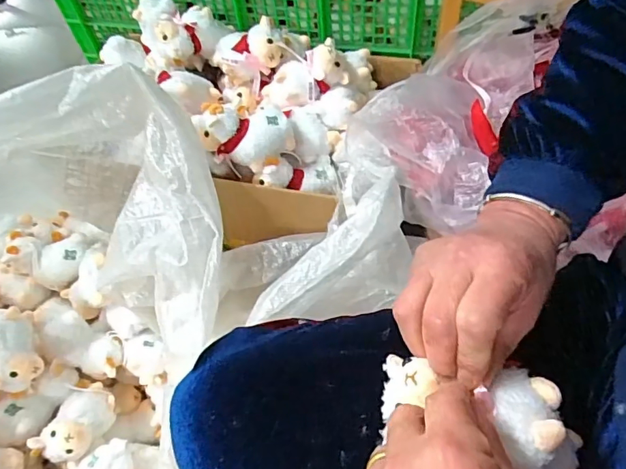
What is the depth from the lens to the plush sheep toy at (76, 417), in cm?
62.6
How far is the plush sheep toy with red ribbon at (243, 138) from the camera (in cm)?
63.5
